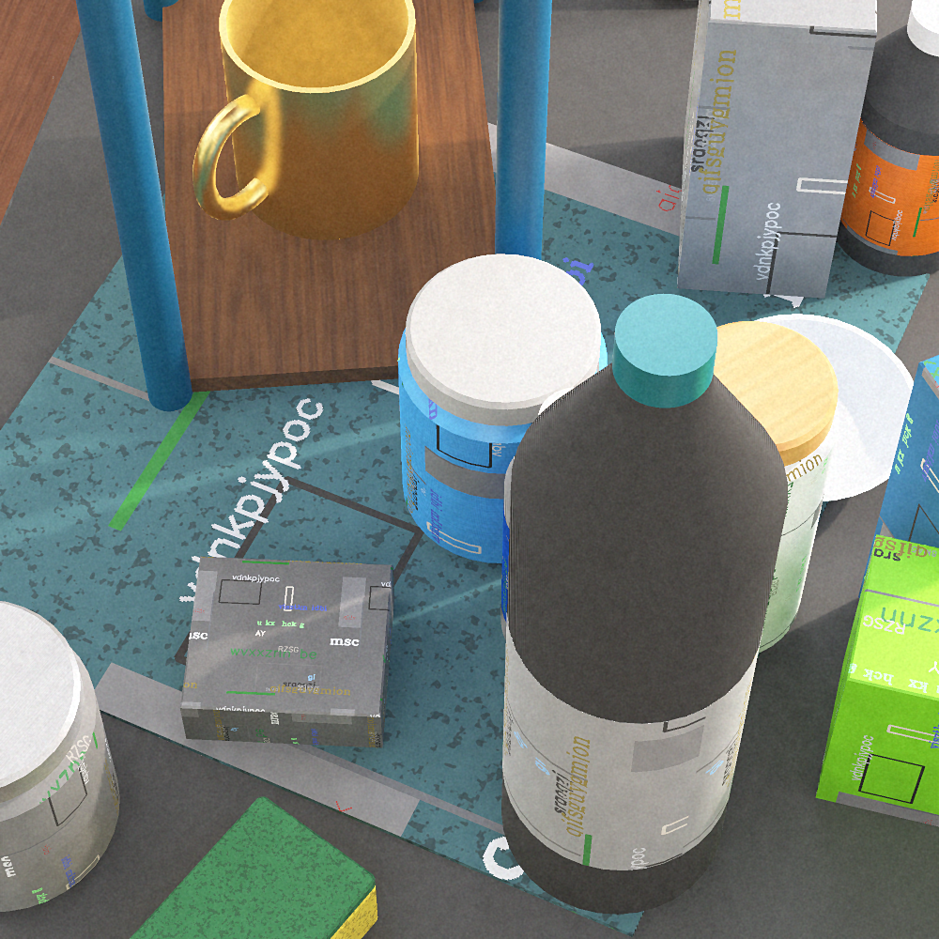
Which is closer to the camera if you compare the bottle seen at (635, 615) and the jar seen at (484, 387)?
The bottle.
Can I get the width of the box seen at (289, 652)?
81 mm.
